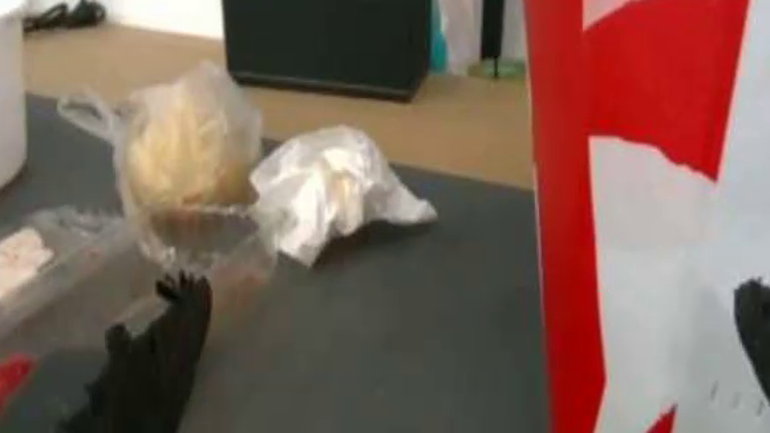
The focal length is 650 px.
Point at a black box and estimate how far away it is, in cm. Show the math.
Location: (332, 23)
Opposite edges: (224, 11), (428, 32)
Size in pixels = √((428 - 224)² + (32 - 11)²) = 205 px
Physical size ≈ 21.3 cm
Distance = focal length · physical size / size in pixels = 650 · 21.3 / 205 = 67.5 cm
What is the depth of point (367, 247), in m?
0.419
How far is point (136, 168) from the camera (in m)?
0.420
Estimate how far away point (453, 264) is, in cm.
41.1
